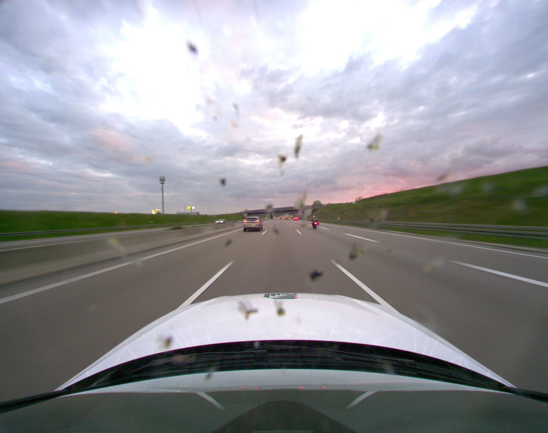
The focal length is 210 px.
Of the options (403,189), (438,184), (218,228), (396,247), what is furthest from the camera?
(403,189)

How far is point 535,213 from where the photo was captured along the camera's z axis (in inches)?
489

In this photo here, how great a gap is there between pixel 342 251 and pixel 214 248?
6.36m

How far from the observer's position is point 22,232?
74.7 ft

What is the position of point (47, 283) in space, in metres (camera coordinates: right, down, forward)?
(-5.76, 1.68, 5.13)

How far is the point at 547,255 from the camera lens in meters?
7.52

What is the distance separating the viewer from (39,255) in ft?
18.7

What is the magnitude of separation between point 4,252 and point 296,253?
8.61 metres

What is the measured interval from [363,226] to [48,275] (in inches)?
1172

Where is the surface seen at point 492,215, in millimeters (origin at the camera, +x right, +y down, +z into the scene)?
(15442, 38, 14734)

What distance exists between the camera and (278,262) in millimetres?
7206

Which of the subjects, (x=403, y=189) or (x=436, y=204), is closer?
(x=436, y=204)

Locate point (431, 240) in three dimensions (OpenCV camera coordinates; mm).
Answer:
(9338, 1533, 12481)

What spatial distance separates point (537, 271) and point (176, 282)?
30.7 feet

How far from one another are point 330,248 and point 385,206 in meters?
28.8

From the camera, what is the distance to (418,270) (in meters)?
5.73

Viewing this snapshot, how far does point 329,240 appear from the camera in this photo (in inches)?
533

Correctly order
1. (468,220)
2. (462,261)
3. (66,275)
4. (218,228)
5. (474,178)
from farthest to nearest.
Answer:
(474,178), (218,228), (468,220), (462,261), (66,275)

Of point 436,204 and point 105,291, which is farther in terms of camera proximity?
point 436,204

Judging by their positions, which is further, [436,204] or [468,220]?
[436,204]

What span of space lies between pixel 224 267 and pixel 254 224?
1354 cm

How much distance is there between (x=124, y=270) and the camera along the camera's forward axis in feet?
21.1

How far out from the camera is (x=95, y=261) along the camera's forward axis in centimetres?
716
